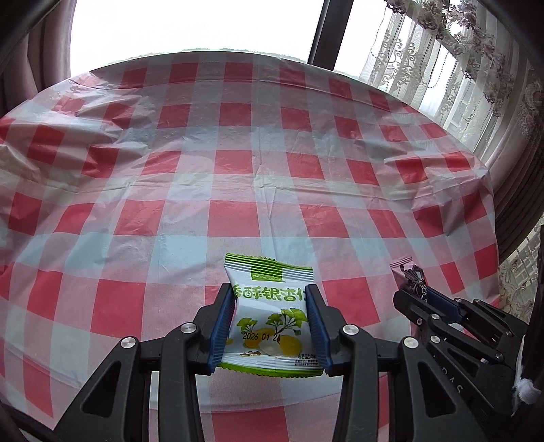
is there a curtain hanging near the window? yes, there's a sheer curtain hanging at the upper right.
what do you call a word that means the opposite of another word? a word that means the opposite of another is called an antonym.
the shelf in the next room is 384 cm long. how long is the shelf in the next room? the shelf in the next room is 384 cm long.
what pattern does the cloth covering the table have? red and white checks
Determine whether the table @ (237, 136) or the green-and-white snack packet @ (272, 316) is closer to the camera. The green-and-white snack packet, it seems.
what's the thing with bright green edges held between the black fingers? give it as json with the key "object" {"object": "snack packet"}
